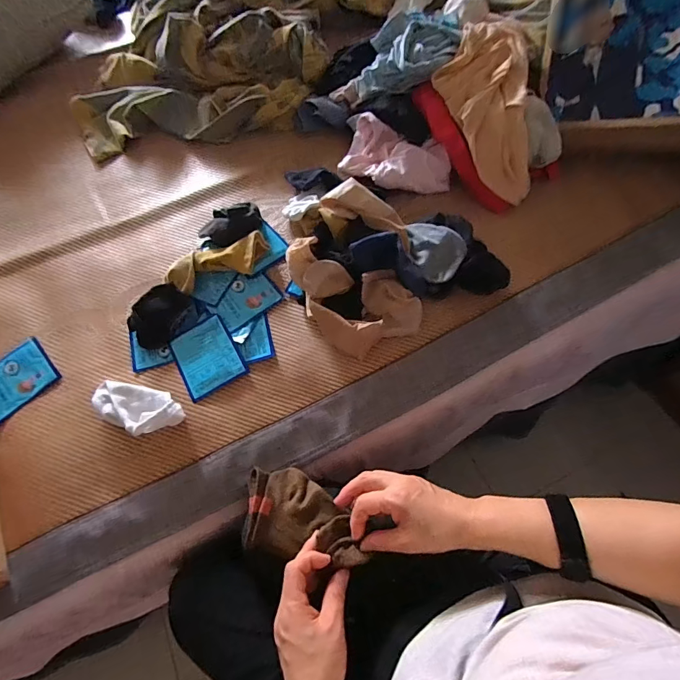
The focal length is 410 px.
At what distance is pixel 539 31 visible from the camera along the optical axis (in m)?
0.75

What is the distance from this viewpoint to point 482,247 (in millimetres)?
596

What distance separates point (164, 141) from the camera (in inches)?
30.46

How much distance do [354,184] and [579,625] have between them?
56.4 centimetres

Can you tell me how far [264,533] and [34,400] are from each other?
383 mm

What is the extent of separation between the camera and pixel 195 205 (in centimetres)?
72.2

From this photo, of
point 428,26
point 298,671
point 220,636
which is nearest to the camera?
point 298,671

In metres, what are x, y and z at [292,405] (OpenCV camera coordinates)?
(-0.066, 0.092, 0.565)

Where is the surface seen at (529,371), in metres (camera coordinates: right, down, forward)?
(0.287, 0.048, 0.617)

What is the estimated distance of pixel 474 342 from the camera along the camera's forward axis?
59.1 centimetres

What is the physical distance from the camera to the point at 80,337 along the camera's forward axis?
0.61 metres

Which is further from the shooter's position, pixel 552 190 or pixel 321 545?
pixel 552 190

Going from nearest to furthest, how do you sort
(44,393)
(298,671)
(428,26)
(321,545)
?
(298,671) → (321,545) → (44,393) → (428,26)

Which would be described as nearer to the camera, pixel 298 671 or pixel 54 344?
pixel 298 671

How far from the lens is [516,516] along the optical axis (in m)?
0.38

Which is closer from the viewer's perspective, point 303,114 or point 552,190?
point 552,190

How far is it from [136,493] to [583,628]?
0.50 m

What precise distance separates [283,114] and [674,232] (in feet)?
2.26

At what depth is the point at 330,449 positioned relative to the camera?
55.6 cm

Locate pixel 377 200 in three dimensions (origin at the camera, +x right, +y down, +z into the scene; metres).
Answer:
(0.056, -0.207, 0.606)

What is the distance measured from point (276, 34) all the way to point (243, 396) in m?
0.66

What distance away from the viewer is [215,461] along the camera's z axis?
1.765 ft

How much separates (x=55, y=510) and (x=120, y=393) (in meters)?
0.16
